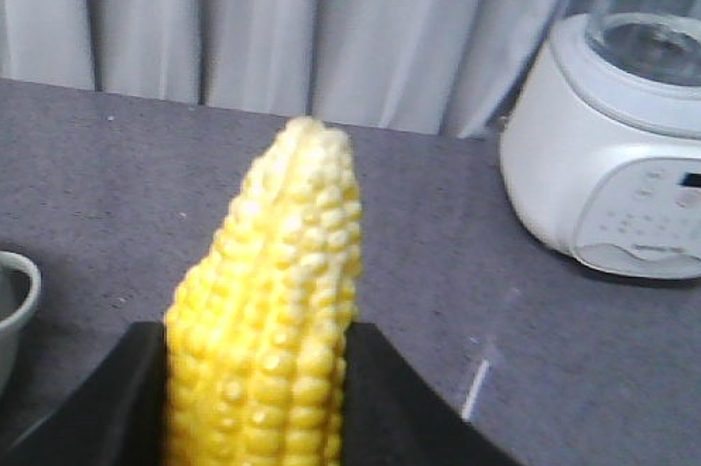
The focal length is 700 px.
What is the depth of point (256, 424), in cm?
9.0
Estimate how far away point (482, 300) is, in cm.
58.6
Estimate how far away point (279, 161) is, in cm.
10.9
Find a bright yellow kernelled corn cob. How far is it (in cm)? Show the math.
Location: (260, 314)
Opposite edges: (167, 337), (344, 343)
Size in the image = sqrt((344 - 167)^2 + (343 - 337)^2) = 177 px
Physical size ≈ 2.6 cm
Depth = focal length * physical size / size in the image = 700 * 2.6 / 177 = 10.3 cm
